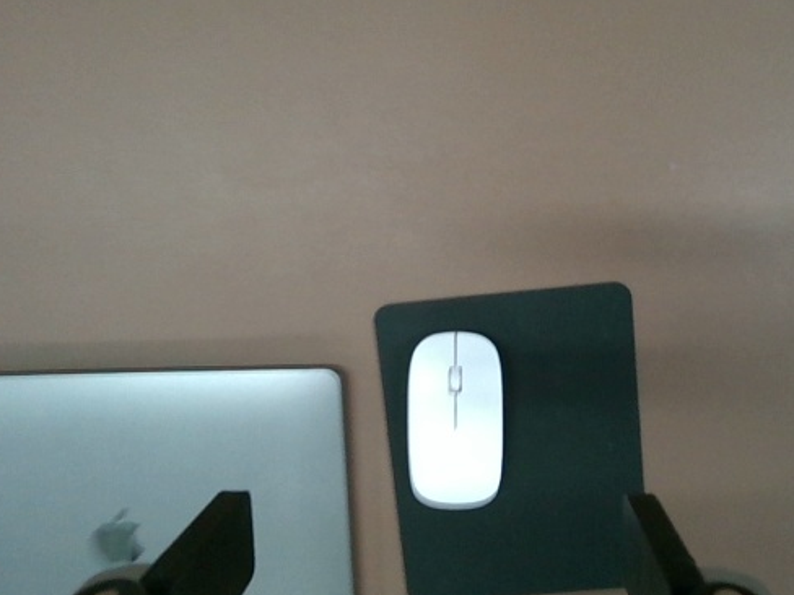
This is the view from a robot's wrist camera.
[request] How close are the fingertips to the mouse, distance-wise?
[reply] 23.2 centimeters
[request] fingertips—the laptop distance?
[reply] 34.4 centimeters
